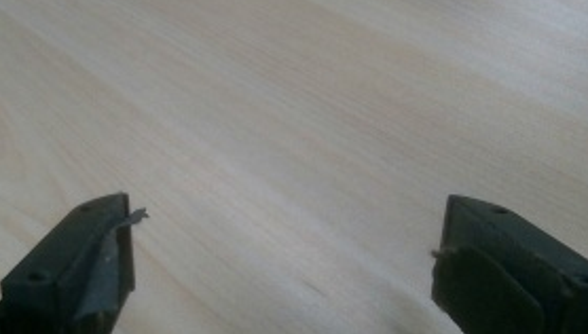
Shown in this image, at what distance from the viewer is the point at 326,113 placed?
0.159 m

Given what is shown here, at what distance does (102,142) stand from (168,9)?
69mm

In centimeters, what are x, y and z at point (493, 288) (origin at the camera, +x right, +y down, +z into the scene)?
(3.4, 2.1, 8.2)

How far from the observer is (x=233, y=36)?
181mm

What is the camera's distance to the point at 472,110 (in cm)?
15.7

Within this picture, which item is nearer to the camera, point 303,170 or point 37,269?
point 37,269

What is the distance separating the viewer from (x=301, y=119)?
0.520ft

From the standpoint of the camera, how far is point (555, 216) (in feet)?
0.449

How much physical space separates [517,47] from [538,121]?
0.032 m

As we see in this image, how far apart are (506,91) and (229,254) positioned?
4.15 inches

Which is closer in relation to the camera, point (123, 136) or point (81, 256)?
point (81, 256)

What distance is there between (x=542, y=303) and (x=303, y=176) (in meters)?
0.084

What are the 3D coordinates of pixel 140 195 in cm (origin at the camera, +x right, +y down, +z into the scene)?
(-5.0, 0.9, 14.5)

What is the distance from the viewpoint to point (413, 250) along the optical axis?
0.435ft

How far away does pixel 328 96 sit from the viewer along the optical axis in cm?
16.3

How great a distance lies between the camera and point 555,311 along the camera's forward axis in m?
0.069

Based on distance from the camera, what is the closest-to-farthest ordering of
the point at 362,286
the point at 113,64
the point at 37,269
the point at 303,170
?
the point at 37,269
the point at 362,286
the point at 303,170
the point at 113,64

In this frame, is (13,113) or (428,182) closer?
(428,182)

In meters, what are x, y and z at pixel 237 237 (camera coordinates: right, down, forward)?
(-0.017, 0.021, 0.136)

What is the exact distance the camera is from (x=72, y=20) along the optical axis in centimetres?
19.2

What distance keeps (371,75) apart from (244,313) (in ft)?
0.307

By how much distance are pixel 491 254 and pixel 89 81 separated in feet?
0.499

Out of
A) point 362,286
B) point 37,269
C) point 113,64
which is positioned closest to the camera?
point 37,269
